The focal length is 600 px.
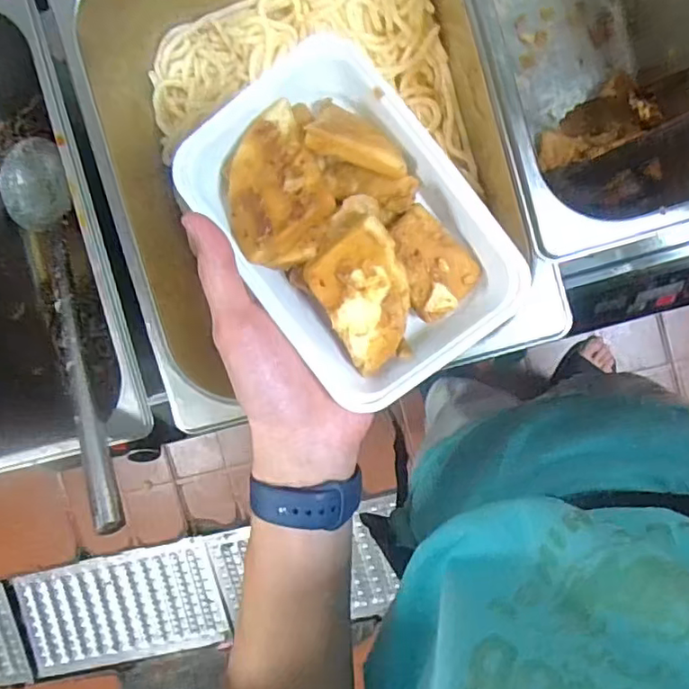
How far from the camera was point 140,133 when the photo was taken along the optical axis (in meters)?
0.447

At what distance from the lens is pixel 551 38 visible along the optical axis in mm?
481

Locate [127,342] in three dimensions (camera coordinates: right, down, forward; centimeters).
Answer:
(-14.6, -0.2, 40.0)

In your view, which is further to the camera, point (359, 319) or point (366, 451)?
point (366, 451)

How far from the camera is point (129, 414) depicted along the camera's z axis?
1.305ft

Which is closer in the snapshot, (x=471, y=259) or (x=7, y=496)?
(x=471, y=259)

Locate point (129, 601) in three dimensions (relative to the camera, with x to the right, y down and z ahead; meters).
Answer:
(-0.591, 0.707, 1.642)

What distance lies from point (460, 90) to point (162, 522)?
1461mm

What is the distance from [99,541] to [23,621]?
0.368 m

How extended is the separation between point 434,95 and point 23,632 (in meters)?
1.875

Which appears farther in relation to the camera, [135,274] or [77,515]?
[77,515]

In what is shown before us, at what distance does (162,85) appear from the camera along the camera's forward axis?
0.470 m

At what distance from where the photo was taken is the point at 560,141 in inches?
18.71

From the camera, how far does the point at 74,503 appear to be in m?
1.591

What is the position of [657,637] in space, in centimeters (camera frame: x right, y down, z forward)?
(11.0, 10.3, 20.9)

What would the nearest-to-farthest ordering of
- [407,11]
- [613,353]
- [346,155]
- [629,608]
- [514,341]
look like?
[629,608]
[346,155]
[514,341]
[407,11]
[613,353]

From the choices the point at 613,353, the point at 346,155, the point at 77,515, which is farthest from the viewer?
the point at 77,515

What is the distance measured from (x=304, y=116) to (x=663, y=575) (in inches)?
10.23

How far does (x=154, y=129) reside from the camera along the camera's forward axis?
46.0cm

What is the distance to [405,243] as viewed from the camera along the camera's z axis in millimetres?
293

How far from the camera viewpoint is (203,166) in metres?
0.302

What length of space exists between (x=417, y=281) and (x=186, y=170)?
0.421 ft

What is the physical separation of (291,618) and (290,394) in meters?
0.123
